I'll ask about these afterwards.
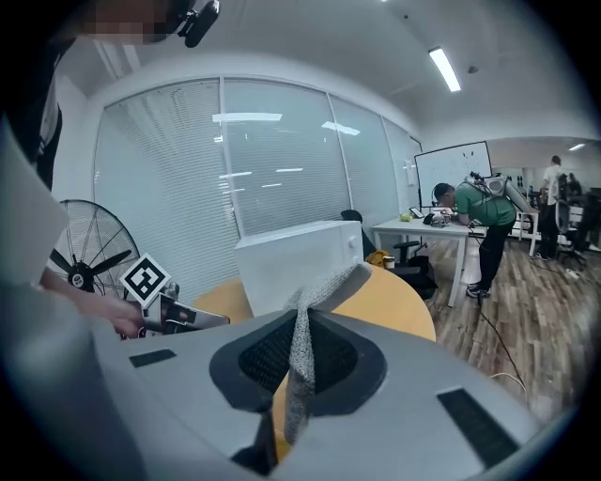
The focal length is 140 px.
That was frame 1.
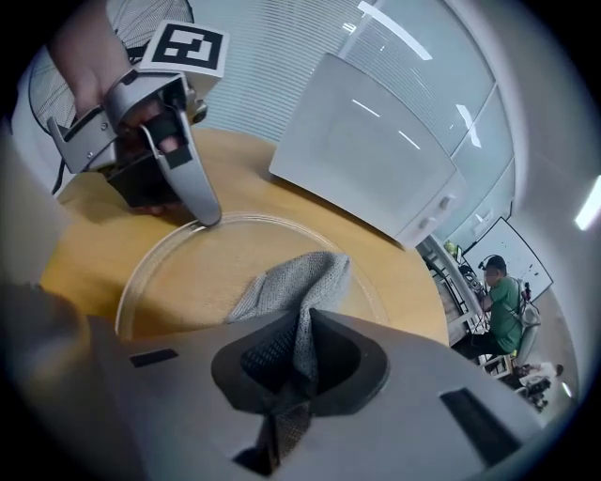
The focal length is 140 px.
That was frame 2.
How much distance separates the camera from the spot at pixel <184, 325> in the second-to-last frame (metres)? Approx. 0.18 m.
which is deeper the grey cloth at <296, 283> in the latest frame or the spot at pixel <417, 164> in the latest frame The spot at pixel <417, 164> in the latest frame.
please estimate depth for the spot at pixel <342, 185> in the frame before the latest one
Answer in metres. Approx. 1.34 m.
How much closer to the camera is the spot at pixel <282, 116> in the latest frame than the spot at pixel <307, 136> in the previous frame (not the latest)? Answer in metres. 0.50 m.
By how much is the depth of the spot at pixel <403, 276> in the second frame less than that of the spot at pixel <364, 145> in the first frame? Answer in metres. 1.18 m.
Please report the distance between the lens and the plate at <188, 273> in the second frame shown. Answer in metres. Approx. 0.10 m.
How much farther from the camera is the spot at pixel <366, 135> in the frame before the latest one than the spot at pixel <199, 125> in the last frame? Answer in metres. 0.90 m.
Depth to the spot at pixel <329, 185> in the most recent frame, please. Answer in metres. Approx. 0.27 m.
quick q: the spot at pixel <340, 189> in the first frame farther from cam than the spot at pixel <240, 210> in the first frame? Yes.
